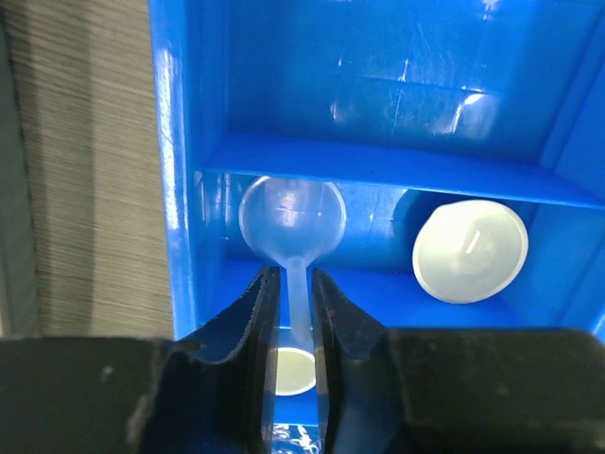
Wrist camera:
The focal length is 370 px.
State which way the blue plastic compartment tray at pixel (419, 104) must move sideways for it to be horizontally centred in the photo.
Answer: Left.
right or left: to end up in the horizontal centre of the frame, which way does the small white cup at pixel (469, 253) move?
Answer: Left.
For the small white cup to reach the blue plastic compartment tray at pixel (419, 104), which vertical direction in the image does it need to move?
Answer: Up.
